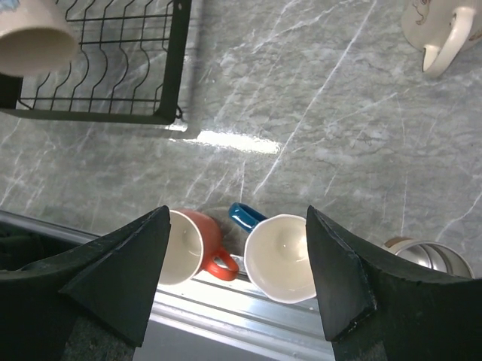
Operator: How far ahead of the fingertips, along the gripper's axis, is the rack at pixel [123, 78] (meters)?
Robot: 0.333 m
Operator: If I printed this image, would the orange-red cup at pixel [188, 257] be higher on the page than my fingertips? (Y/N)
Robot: N
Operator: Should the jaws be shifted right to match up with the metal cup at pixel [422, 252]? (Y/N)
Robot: Y
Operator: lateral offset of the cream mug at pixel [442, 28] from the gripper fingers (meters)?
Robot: Right: 0.214 m
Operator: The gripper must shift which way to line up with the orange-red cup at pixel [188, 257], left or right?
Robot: Left
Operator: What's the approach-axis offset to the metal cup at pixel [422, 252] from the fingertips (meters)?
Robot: 0.079 m
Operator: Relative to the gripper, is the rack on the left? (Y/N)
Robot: Y
